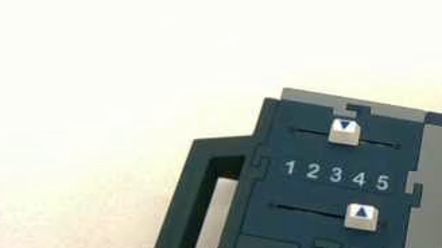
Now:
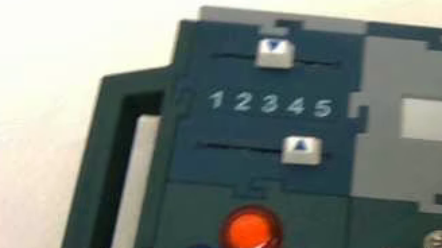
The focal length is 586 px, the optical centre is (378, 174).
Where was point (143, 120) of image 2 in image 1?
[221, 183]
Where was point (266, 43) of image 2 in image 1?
[339, 123]
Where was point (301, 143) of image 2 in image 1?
[361, 210]
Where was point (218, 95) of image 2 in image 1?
[292, 163]
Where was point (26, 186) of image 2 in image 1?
[105, 233]
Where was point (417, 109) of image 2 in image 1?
out of view
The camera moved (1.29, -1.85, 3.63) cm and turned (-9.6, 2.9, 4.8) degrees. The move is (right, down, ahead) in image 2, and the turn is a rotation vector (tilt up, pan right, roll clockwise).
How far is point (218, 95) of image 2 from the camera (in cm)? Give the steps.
Same point in image 1: (292, 163)
Lens distortion: small
Corrected for the turn = (292, 163) rotated by (9.6, -2.9, -4.8) degrees = (255, 72)
Disparity in x = 255 − 218 = 37 px
Pixels from centre = 255 − 378 = -123 px
Depth = (focal length × move right − pixels from centre × move ahead) ÷ disparity = (586 × 1.29 − (-123) × 3.63) ÷ 37 = (755.94 − (-446.49)) ÷ 37 = 1202.43 ÷ 37 = 32.5 cm
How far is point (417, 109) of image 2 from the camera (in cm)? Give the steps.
Same point in image 1: out of view, so can't triangulate
Estimated depth ≈ 33.2 cm
